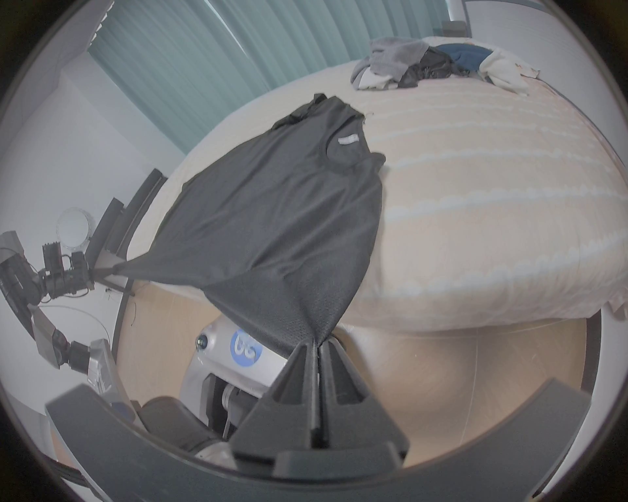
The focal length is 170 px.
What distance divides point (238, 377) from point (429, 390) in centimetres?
50.8

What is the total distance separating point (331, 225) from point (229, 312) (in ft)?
0.441

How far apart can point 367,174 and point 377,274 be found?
10.8 cm

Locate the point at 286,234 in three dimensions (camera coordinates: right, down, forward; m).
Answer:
(-0.029, -0.018, 0.180)

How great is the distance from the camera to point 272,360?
0.296 metres

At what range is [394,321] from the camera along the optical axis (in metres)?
0.173

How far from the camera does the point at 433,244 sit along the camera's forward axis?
0.424 feet

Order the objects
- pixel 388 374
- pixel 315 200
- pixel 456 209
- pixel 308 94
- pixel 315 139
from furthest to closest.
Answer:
pixel 308 94 → pixel 388 374 → pixel 315 139 → pixel 315 200 → pixel 456 209

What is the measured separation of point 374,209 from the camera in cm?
15.5

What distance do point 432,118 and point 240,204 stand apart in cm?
34.9

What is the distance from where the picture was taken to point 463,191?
13.2 centimetres

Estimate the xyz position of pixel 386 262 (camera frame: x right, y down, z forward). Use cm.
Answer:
(6.5, 1.0, 14.4)

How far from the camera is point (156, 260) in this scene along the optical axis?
31.2 centimetres

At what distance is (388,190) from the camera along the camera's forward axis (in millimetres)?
169

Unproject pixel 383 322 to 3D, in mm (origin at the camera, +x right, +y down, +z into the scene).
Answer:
(83, 84, 184)

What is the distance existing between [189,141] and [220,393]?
9.803 feet

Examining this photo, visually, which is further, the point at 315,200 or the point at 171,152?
the point at 171,152

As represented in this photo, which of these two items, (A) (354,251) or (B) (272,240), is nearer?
(A) (354,251)

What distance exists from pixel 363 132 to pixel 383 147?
0.059 metres

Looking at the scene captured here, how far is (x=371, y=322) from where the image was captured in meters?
0.191

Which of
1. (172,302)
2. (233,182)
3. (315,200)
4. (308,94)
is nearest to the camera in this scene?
(315,200)

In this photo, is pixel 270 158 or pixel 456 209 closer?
pixel 456 209

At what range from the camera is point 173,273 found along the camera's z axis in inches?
9.87
